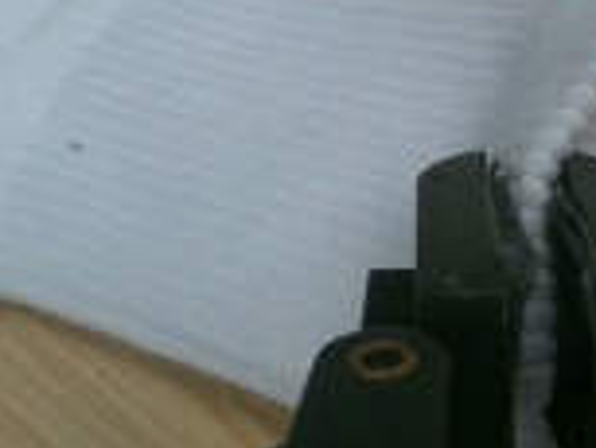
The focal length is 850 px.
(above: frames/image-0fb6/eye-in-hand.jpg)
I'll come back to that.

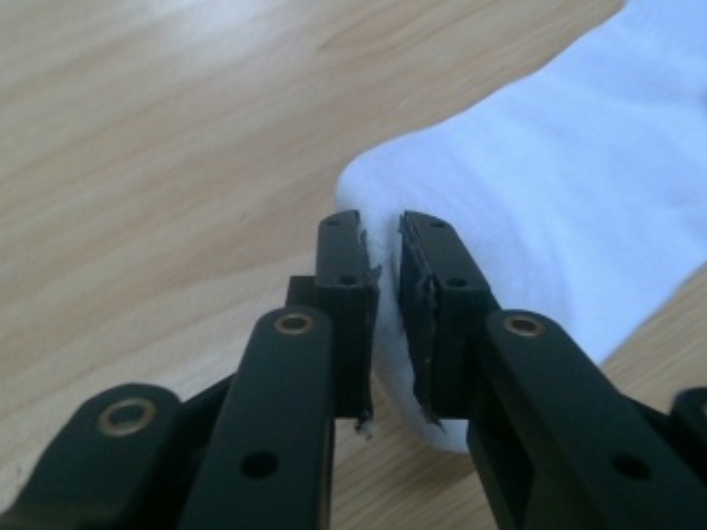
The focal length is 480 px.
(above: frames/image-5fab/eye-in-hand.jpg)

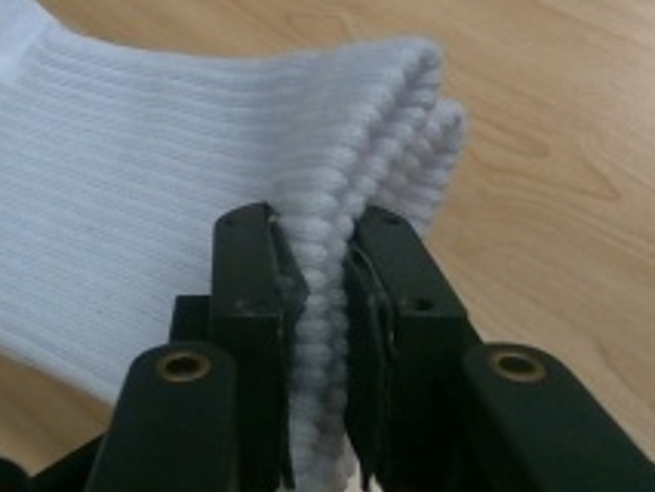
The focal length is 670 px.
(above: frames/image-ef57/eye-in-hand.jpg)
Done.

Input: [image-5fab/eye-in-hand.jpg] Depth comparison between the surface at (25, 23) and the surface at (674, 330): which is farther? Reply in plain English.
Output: Of the surface at (25, 23) and the surface at (674, 330), the one with the larger depth is the surface at (25, 23).
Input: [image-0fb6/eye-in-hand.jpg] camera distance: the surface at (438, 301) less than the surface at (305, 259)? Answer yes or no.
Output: Yes
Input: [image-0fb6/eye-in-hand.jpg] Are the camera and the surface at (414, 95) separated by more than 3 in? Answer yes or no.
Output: Yes
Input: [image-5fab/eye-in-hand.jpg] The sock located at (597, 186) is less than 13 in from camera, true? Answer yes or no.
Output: Yes
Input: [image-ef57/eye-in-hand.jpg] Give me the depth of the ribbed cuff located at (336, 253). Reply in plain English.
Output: The depth of the ribbed cuff located at (336, 253) is 4 in.
